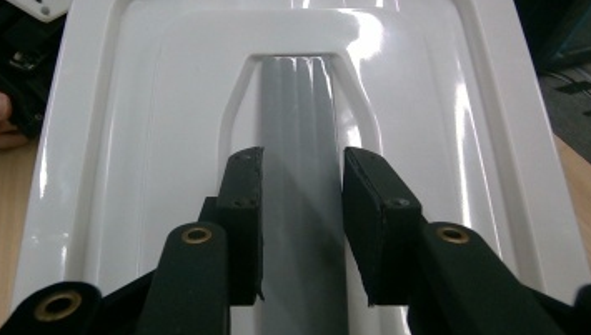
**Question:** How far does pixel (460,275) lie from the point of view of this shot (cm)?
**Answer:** about 6.3 centimeters

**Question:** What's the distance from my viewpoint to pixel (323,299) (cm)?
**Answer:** about 9.6 centimeters

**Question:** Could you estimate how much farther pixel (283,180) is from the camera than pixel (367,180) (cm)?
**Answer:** about 2.3 centimeters

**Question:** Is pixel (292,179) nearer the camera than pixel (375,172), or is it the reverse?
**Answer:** pixel (375,172)

